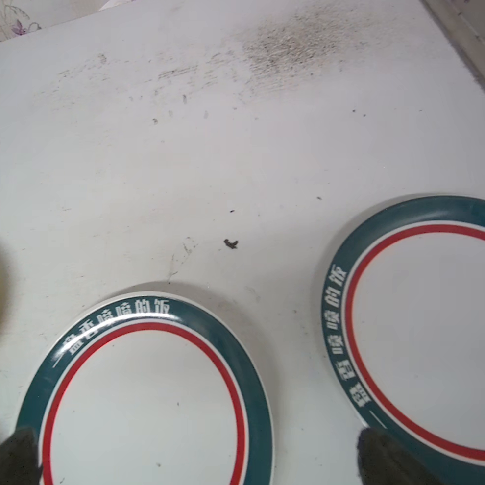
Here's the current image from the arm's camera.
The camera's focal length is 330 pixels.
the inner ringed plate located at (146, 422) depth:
22.9cm
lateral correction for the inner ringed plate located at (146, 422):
Left
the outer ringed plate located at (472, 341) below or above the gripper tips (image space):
Above
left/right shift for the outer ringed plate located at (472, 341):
Right: 18.3cm
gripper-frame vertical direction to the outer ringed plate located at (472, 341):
Down
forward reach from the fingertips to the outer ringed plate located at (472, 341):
10.4cm
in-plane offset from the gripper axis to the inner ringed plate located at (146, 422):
Left: 3.2cm, then down: 11.2cm
